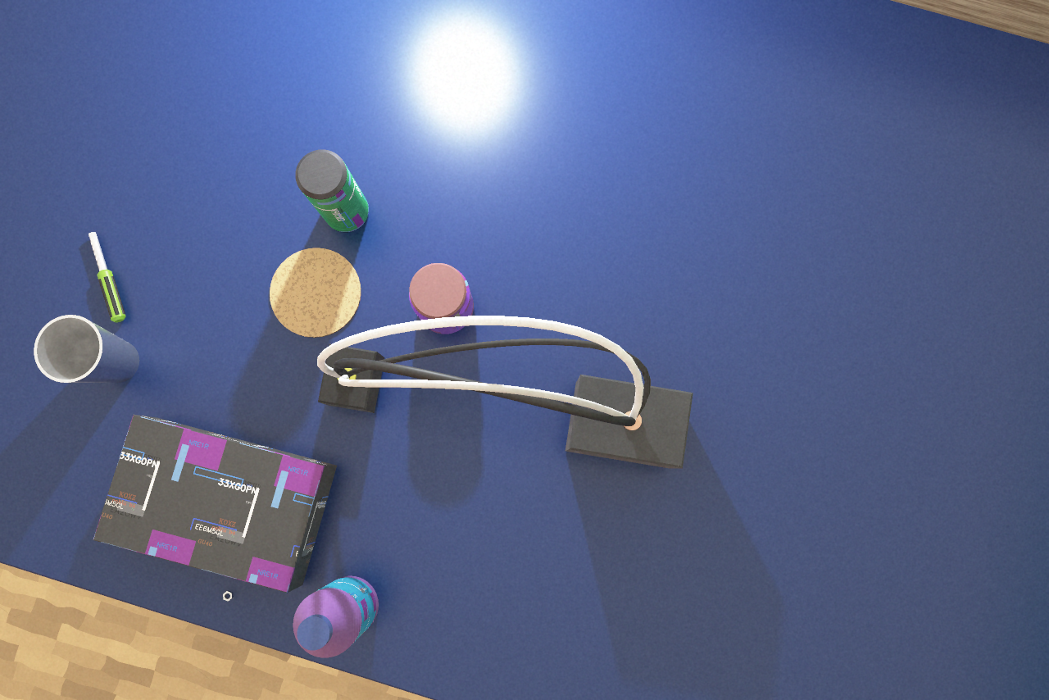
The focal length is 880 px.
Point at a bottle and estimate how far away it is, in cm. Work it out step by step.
Position in the image: (335, 616)
Endpoints: (313, 593), (357, 638)
Size in the image = √((357 - 313)² + (638 - 593)²) = 63 px
Real size ≈ 6.0 cm
Distance from the camera = focal length × real size / size in the image = 880 × 6.0 / 63 = 83.8 cm
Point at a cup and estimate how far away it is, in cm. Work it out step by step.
Position in the image: (79, 352)
Endpoints: (34, 348), (135, 348)
Size in the image = 135 - 34 = 101 px
Real size ≈ 10.2 cm
Distance from the camera = focal length × real size / size in the image = 880 × 10.2 / 101 = 88.9 cm
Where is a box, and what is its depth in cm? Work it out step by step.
Position in the image: (215, 503)
Endpoints: (114, 475), (317, 530)
Size in the image = √((317 - 114)² + (530 - 475)²) = 210 px
Real size ≈ 21.9 cm
Distance from the camera = focal length × real size / size in the image = 880 × 21.9 / 210 = 91.8 cm
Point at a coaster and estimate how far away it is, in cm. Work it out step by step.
Position in the image: (315, 293)
Endpoints: (295, 333), (335, 252)
Size in the image = √((335 - 295)² + (333 - 252)²) = 90 px
Real size ≈ 10.4 cm
Distance from the camera = focal length × real size / size in the image = 880 × 10.4 / 90 = 101.7 cm
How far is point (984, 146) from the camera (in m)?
1.03
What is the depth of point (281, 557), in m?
0.91
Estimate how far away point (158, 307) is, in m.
1.01
